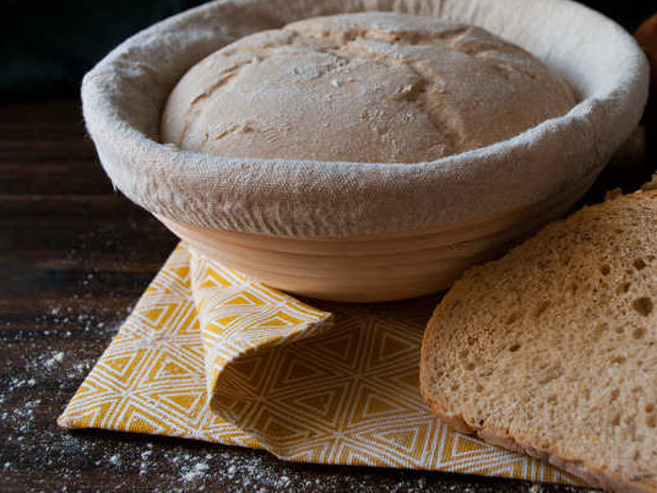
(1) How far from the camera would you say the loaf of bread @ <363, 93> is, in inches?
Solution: ~14.7 in
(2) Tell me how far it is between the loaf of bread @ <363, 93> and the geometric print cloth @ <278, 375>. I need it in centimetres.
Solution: ~11.8 cm
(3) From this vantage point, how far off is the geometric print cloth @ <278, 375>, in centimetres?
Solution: ~37.3 cm
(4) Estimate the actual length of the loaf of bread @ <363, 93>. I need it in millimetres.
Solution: ~162 mm
